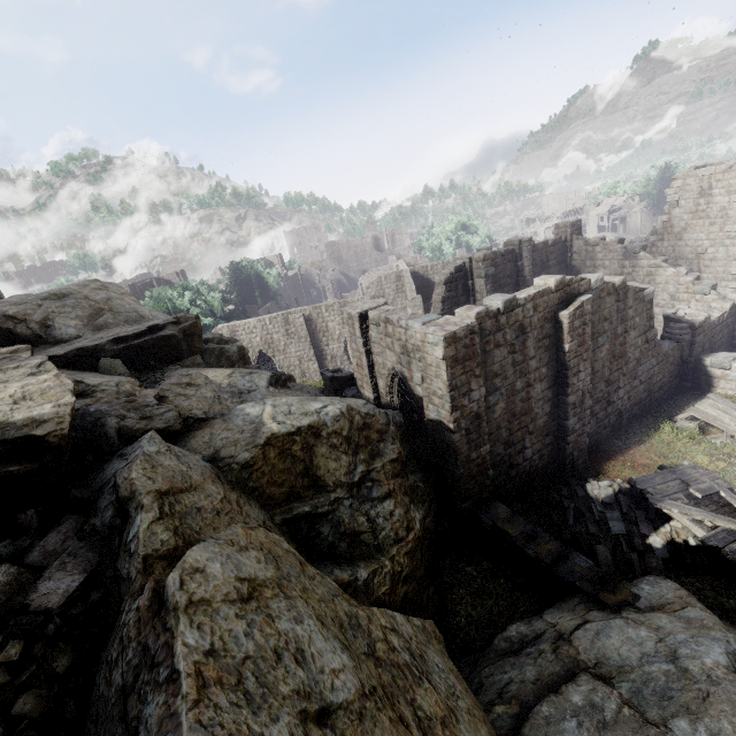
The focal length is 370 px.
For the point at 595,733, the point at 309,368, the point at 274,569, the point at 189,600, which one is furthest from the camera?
the point at 309,368

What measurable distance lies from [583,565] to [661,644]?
2.20 meters

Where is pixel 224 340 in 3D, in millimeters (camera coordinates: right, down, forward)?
(-7204, -1360, 18516)

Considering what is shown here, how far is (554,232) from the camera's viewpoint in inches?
1029

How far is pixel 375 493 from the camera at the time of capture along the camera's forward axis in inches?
328

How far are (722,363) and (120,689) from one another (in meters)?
22.7

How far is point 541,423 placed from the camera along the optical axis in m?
13.1

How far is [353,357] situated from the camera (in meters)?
15.0

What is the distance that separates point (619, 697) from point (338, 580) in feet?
17.6

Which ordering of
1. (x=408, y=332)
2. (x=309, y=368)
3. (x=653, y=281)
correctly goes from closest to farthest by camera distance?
(x=408, y=332), (x=653, y=281), (x=309, y=368)

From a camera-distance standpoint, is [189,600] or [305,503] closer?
[189,600]

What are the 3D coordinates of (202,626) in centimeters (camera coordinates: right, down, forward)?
(-135, 212, 302)

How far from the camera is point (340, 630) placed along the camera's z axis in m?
4.46

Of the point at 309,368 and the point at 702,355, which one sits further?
the point at 309,368

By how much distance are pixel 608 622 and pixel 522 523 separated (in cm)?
314

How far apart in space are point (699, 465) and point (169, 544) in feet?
54.3

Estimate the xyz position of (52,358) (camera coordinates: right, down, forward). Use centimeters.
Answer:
(-970, -30, 1130)

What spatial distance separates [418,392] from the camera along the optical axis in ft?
40.0

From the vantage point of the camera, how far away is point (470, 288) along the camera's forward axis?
22141 millimetres

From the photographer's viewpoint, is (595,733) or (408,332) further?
(408,332)

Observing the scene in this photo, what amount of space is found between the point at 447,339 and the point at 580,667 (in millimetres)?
7292

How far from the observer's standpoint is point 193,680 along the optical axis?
2.59 metres

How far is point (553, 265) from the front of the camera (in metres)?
25.7
